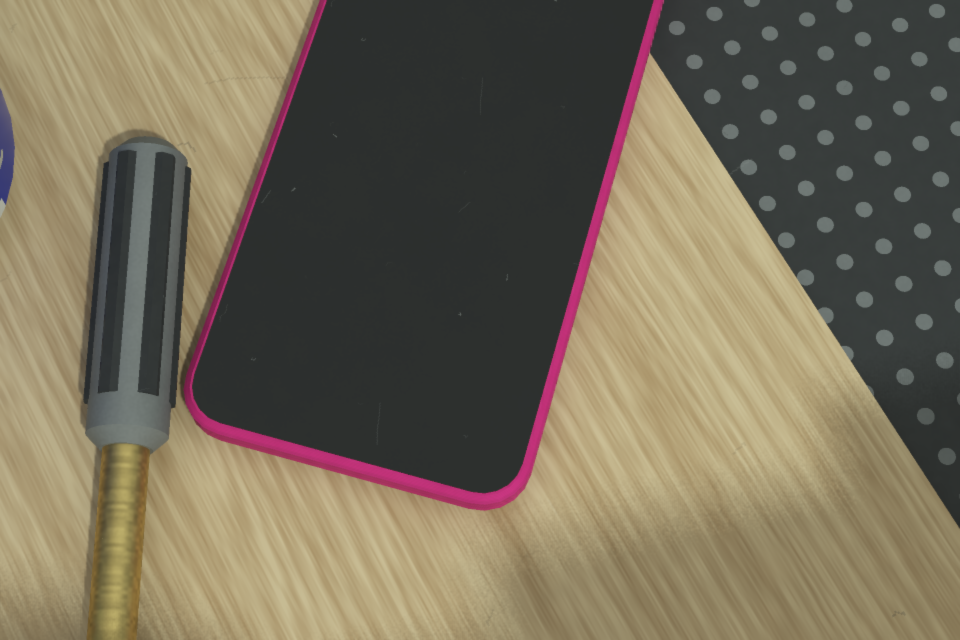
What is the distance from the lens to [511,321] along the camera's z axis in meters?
0.378

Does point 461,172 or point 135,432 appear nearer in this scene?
point 135,432

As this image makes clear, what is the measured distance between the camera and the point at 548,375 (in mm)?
374

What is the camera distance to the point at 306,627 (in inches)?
14.34

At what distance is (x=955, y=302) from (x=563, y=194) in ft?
0.292

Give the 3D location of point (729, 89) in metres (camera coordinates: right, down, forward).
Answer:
(0.057, -0.053, 0.408)

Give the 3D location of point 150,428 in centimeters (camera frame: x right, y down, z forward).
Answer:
(-6.7, 2.2, 36.3)

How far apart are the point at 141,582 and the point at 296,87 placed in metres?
0.114

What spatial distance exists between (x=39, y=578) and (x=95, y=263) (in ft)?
0.220

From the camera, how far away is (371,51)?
40.1cm

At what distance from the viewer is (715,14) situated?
0.415 m

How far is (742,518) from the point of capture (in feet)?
1.221

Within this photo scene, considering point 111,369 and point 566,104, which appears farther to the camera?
point 566,104

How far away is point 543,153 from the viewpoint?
0.392 m

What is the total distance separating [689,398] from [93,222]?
137mm

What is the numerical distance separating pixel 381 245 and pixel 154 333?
0.171 ft

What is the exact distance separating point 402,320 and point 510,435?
34 millimetres

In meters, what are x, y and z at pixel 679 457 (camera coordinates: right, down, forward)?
(0.042, 0.029, 0.377)

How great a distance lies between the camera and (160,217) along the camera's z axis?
37.7 cm

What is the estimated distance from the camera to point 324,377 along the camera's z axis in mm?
374
